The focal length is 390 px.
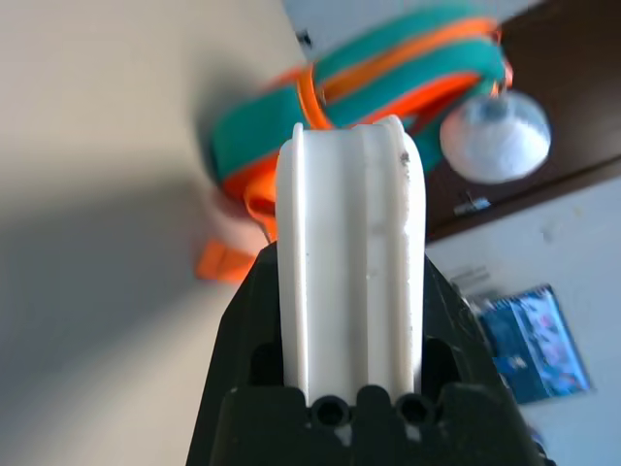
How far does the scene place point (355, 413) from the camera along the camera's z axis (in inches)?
2.44

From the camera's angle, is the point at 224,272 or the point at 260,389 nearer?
the point at 260,389

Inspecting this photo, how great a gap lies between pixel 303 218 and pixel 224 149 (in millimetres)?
260

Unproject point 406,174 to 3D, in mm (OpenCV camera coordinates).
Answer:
(18, -12, 73)

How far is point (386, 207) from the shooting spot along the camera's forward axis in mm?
74

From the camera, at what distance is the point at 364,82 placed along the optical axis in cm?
29.3

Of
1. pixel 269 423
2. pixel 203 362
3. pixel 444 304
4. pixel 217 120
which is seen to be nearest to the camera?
pixel 269 423

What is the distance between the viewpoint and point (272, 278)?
0.096 meters

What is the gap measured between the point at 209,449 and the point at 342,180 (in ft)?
0.174

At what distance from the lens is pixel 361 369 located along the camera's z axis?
0.243 ft

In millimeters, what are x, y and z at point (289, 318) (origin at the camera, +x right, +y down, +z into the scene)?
(-4, 17, 76)

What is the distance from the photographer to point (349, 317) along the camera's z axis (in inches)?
2.95

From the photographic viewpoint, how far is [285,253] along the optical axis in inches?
2.98

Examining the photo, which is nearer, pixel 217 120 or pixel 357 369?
pixel 357 369

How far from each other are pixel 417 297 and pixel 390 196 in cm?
2.0

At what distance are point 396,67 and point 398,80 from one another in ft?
0.035

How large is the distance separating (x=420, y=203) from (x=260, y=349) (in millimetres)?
43

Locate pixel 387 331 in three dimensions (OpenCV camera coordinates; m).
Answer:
(0.015, 0.019, 0.074)

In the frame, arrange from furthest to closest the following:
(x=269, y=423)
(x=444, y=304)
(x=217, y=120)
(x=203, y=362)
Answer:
1. (x=217, y=120)
2. (x=203, y=362)
3. (x=444, y=304)
4. (x=269, y=423)

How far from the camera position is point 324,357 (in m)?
0.075

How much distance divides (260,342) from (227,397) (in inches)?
0.57

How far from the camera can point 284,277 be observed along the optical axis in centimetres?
7.6
